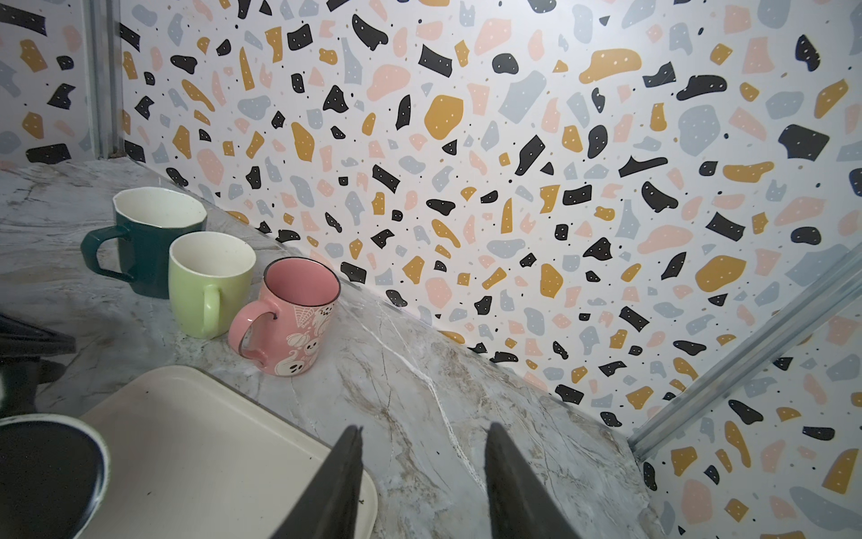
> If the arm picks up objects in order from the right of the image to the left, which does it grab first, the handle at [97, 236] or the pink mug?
the pink mug
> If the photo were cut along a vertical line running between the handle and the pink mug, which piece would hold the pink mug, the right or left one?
right
